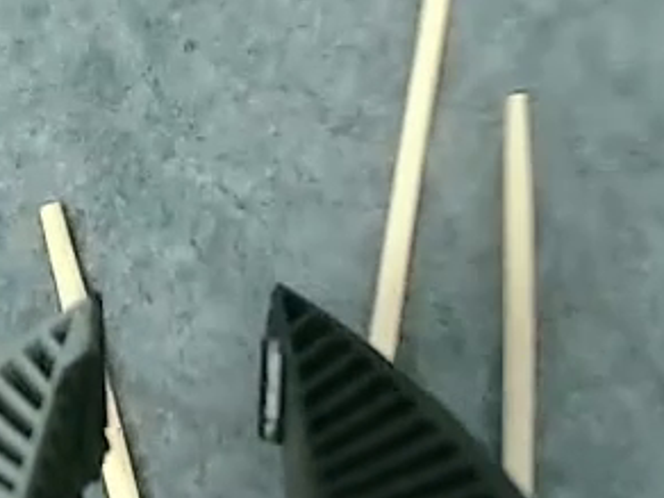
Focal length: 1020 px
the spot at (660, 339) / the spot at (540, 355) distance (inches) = 1.1
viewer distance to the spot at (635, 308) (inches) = 9.0
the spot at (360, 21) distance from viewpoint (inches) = 8.6
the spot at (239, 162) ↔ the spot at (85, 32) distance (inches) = 1.6
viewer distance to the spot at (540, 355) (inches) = 8.7
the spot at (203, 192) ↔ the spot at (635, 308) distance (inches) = 3.7
